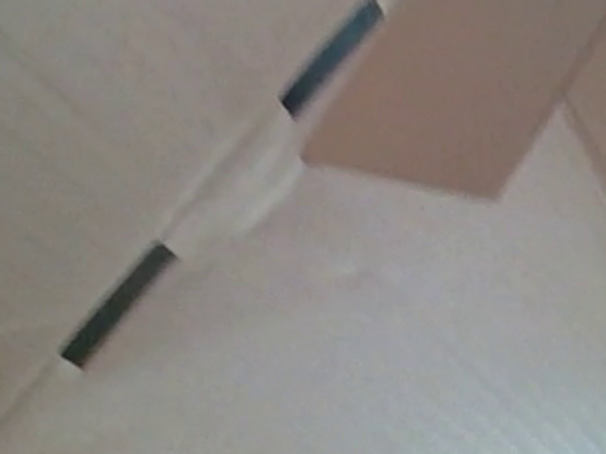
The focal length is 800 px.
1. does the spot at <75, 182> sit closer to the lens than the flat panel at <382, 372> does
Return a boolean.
true
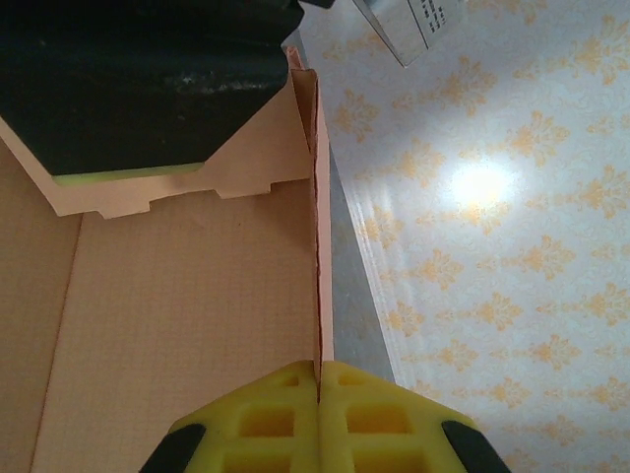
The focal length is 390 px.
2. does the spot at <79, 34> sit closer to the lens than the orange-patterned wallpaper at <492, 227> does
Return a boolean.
true
